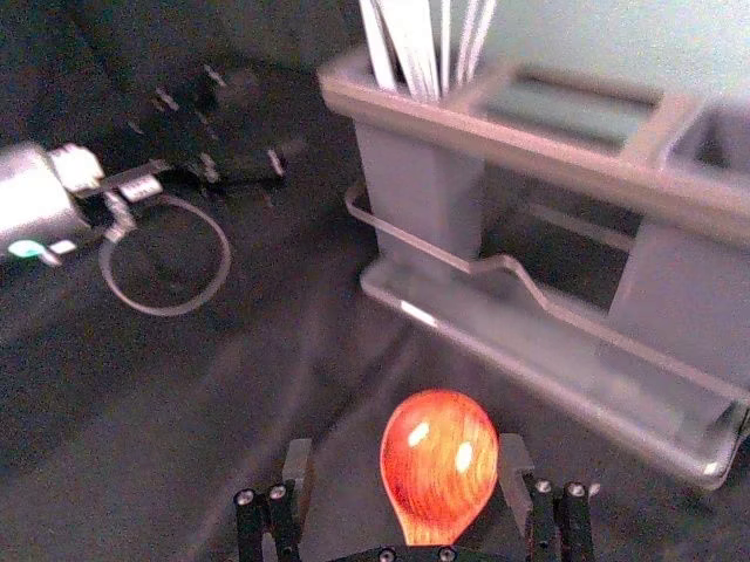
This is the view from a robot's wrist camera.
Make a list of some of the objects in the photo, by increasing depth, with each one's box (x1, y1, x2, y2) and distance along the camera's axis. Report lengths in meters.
white chopstick: [466, 0, 497, 81]; 0.205 m
gray utensil holder rack: [319, 48, 750, 489]; 0.210 m
white chopstick: [360, 0, 397, 91]; 0.232 m
wooden spoon: [380, 390, 499, 546]; 0.235 m

